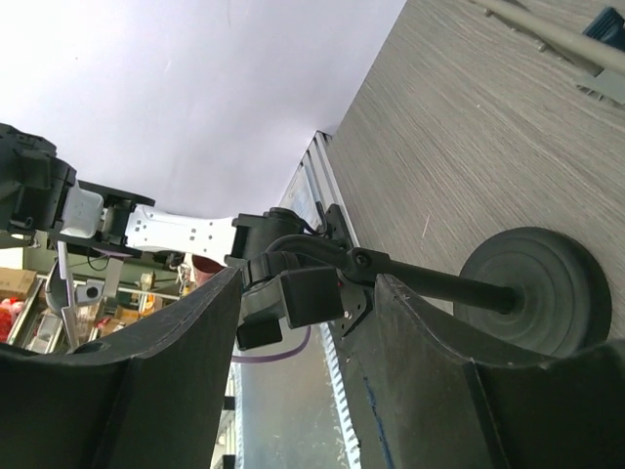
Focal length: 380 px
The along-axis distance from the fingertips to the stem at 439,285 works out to 0.045 metres.
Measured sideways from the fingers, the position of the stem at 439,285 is 0.080 metres right.
